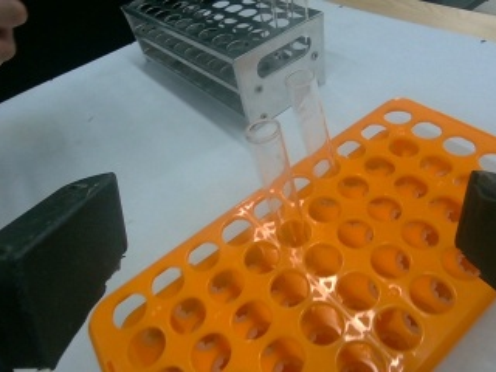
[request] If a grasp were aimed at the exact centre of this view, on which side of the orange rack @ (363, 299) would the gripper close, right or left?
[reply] Left
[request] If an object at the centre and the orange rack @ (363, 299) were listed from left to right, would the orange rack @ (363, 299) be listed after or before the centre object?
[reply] After
